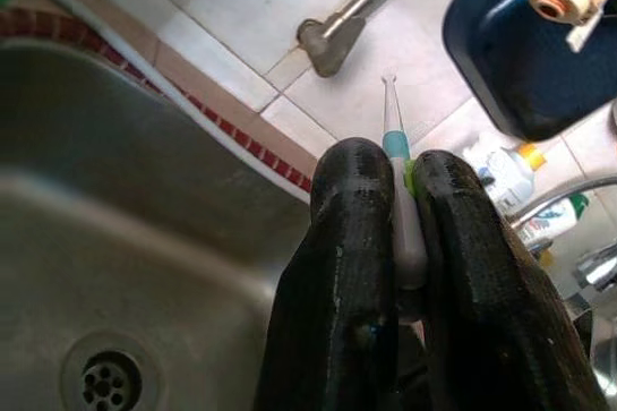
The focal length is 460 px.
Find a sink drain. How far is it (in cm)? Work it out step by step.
Location: (111, 376)
Edge pixels: (82, 380), (140, 380)
Apparent size = 140 - 82 = 58 px
Real size ≈ 4.6 cm
Distance = focal length * real size / apparent size = 460 * 4.6 / 58 = 36.5 cm
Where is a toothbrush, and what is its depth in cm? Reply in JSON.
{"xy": [409, 246], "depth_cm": 7.6}
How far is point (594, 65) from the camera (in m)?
0.555
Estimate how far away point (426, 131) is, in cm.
61.8
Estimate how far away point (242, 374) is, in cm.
46.6
